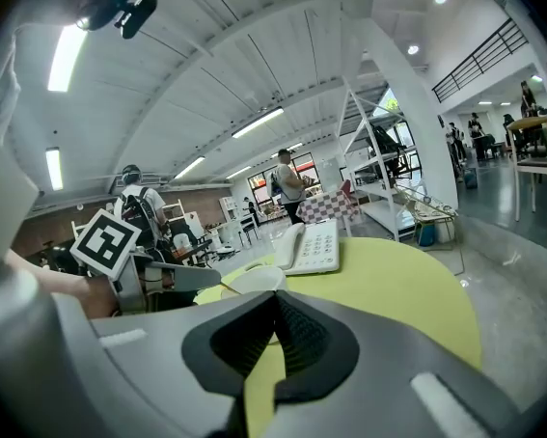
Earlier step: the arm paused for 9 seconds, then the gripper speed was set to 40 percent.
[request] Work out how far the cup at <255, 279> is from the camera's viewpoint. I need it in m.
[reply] 0.23
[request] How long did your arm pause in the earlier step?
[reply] 9 seconds.
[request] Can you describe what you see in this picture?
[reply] A white corded telephone and a white cup sit on a round yellow-green table in front of my gripper, in a large, bright indoor space with people and furniture in the background.
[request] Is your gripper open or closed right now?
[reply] My gripper looks closed, or nearly so, with its fingertips together.
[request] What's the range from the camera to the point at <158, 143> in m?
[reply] 2.23
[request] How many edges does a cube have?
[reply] A cube has 12 edges.
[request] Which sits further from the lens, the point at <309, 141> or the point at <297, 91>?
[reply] point at <309, 141>
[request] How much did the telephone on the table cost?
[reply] I can't tell from the photo.
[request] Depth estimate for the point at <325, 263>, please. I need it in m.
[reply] 0.29
